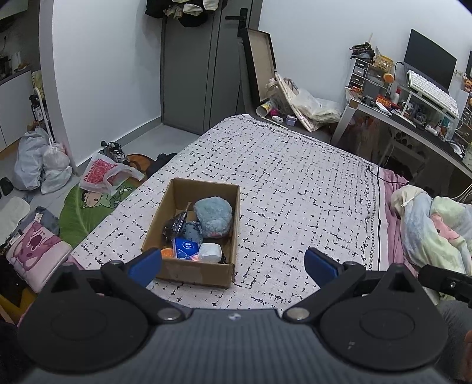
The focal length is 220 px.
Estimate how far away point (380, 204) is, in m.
0.61
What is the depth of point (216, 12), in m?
1.05
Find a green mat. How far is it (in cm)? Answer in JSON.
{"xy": [85, 207], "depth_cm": 100.5}
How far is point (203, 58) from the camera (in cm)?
130.3
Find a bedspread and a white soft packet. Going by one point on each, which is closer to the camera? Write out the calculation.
Bedspread: pixel (295, 183), depth ≈ 62.4 cm
White soft packet: pixel (210, 252), depth ≈ 38.0 cm
Comparison: 38.0 < 62.4
Closer: white soft packet
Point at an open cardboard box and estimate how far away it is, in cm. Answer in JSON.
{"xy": [229, 275], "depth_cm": 33.6}
